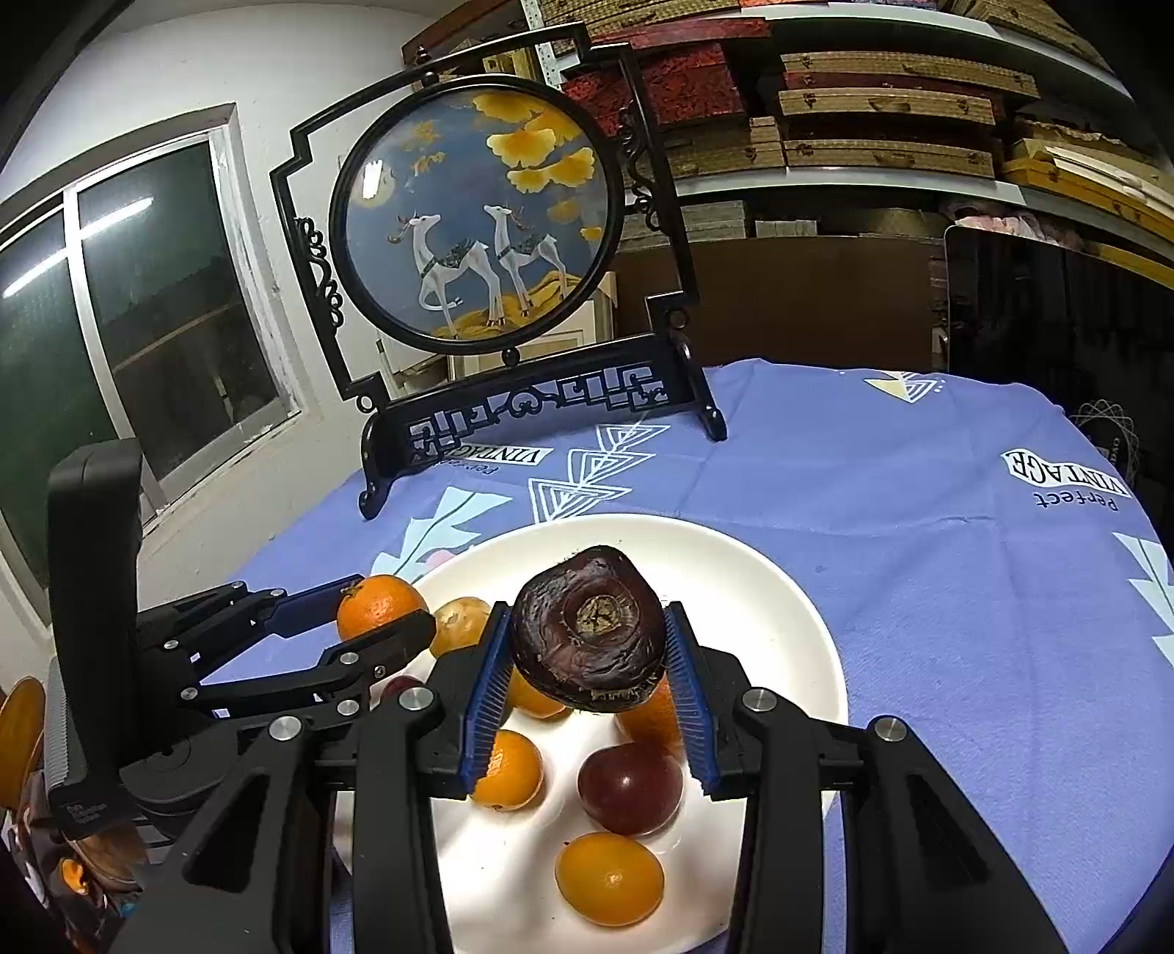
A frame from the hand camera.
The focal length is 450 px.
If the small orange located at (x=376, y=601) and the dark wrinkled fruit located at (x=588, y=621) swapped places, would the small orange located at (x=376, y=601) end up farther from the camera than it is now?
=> No.
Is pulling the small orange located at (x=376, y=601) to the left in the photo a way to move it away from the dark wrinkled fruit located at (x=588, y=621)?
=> Yes.
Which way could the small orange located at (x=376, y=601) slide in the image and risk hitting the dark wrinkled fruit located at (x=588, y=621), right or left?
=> Right.
